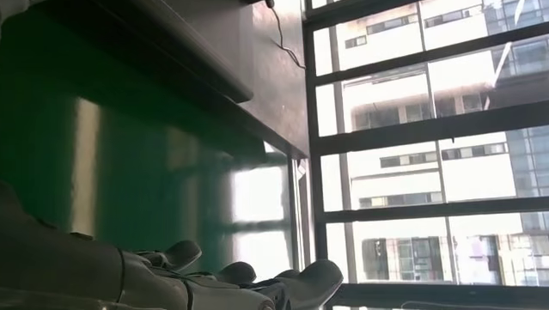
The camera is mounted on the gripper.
What distance separates the surface at (216, 19) from the surface at (71, 45) in cm? No need to be exact.
Answer:
approximately 17 centimeters
